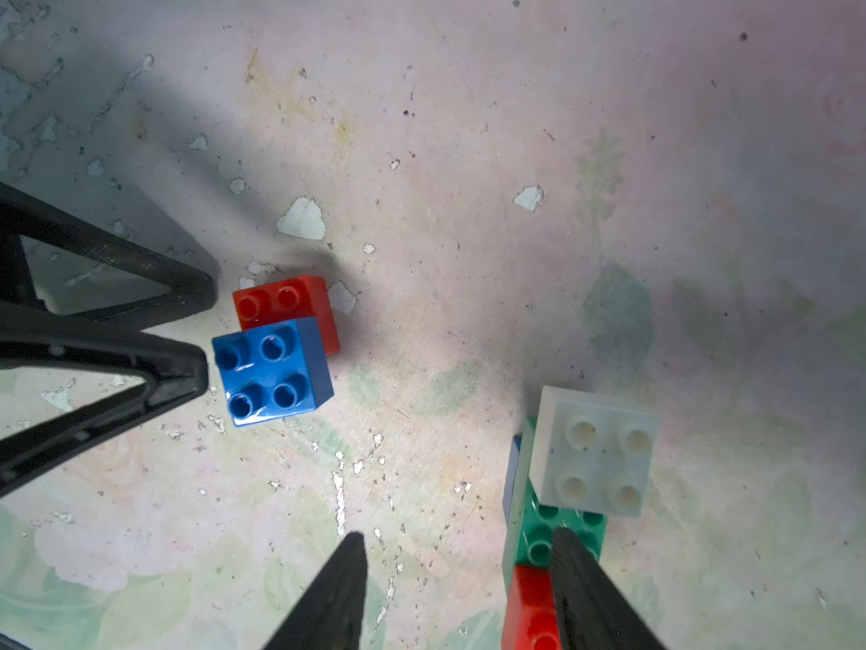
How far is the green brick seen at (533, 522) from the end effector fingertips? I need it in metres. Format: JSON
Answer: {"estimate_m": 0.049}
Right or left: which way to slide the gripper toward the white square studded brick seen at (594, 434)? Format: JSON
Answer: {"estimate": "right"}
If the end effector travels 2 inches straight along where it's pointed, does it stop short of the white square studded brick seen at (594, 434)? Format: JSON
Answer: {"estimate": false}
